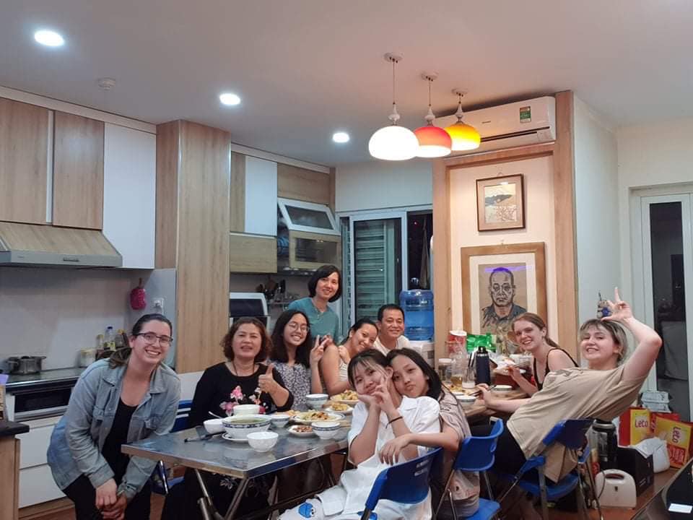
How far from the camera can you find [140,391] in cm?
256

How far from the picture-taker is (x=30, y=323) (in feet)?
13.9

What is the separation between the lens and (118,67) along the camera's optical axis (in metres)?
3.63

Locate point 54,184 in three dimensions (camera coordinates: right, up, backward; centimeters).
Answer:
(-195, 50, -411)

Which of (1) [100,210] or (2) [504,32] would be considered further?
(1) [100,210]

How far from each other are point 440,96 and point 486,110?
380mm

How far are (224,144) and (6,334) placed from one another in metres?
2.13

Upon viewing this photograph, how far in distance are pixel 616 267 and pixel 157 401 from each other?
3.97m

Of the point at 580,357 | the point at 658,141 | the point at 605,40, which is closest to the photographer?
the point at 605,40

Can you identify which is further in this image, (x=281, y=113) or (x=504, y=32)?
(x=281, y=113)

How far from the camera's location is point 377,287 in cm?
627

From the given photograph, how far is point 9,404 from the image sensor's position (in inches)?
144

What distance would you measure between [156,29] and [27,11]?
0.59m

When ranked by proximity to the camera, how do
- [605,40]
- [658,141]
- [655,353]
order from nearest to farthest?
[655,353] → [605,40] → [658,141]

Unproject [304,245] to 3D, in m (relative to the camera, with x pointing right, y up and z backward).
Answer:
(-0.40, 0.13, -5.86)

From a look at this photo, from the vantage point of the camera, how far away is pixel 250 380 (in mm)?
2910

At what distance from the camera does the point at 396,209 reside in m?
6.14

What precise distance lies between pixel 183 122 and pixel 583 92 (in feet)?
9.54

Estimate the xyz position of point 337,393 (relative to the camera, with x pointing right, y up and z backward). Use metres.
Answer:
(-0.05, -0.74, -3.42)

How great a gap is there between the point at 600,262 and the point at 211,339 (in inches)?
120

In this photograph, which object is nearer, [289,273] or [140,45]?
[140,45]

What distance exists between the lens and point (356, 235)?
21.0 ft

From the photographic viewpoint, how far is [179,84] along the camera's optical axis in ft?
12.9
